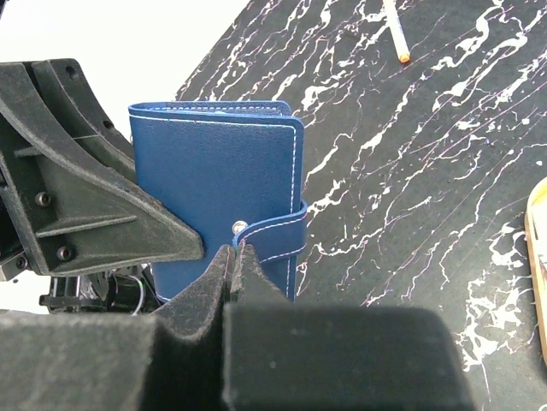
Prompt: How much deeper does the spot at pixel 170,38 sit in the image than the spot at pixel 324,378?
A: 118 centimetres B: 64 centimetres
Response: B

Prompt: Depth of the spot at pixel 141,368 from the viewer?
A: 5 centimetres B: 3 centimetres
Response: B

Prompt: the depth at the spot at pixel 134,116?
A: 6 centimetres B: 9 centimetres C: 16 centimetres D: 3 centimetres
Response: C

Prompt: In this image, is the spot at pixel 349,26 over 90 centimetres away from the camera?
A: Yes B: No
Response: B

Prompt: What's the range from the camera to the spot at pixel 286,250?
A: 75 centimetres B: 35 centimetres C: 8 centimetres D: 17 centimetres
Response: D

